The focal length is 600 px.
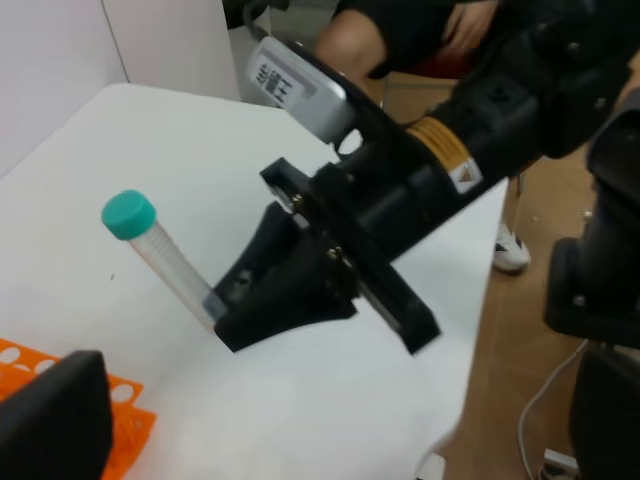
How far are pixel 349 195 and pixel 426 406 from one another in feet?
0.897

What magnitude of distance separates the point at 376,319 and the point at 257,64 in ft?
1.082

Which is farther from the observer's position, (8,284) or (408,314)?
(8,284)

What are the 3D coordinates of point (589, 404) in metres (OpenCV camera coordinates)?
(0.048, 0.030, 0.113)

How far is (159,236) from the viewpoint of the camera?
263 millimetres

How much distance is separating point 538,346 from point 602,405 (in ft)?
4.519

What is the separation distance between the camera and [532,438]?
1230mm

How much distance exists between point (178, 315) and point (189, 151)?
11.30 inches

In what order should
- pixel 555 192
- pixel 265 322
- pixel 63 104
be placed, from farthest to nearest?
pixel 555 192 > pixel 63 104 > pixel 265 322

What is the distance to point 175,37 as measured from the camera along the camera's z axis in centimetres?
105.5

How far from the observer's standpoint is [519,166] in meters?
0.339

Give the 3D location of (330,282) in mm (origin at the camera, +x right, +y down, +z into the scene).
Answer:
(2, 19, 298)

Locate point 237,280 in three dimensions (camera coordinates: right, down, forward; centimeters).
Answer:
(-4.7, 1.9, 32.0)

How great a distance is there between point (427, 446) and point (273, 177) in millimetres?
261

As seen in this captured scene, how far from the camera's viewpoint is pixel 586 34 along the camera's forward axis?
306mm

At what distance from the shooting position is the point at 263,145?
0.814 meters

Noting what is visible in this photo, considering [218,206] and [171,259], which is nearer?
[171,259]

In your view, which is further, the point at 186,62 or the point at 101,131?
the point at 186,62

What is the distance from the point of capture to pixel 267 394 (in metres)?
0.531

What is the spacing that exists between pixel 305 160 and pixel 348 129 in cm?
50.3

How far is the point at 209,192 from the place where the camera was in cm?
74.4

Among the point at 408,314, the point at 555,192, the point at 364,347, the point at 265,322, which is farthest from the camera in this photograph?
the point at 555,192

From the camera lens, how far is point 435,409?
51.4 cm
